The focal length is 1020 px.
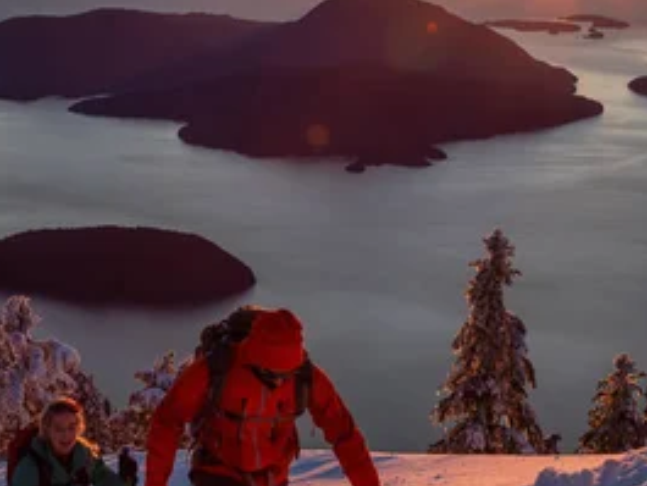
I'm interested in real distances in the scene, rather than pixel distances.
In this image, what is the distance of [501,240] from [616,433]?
18.6 feet

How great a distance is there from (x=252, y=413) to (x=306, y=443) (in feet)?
170

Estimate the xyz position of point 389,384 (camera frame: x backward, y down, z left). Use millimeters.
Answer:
(-69239, 9519, -4294)

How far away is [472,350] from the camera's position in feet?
90.2

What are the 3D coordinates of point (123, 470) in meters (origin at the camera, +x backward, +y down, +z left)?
(-6.55, 1.49, 1.31)

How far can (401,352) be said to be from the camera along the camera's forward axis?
7515cm

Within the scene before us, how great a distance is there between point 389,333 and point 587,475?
2867 inches

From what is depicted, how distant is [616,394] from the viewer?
2731 cm

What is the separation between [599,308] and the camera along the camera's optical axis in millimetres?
81719

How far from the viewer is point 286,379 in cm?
627

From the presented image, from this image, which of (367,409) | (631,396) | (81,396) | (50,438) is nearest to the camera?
(50,438)

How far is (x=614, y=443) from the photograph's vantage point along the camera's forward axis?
26982mm

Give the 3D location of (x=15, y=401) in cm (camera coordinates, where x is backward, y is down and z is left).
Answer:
(-2919, 471, 909)

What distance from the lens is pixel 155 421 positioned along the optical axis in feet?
20.0

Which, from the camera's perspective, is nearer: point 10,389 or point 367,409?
point 10,389

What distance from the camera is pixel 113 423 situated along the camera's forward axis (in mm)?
43891

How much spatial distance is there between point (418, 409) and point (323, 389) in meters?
60.7

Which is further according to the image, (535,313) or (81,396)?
(535,313)

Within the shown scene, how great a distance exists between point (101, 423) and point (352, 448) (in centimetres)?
4144

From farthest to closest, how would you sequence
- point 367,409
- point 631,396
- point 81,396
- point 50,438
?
1. point 367,409
2. point 81,396
3. point 631,396
4. point 50,438

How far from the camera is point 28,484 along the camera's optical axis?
6138mm

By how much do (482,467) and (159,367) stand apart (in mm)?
18410

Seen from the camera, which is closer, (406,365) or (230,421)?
(230,421)
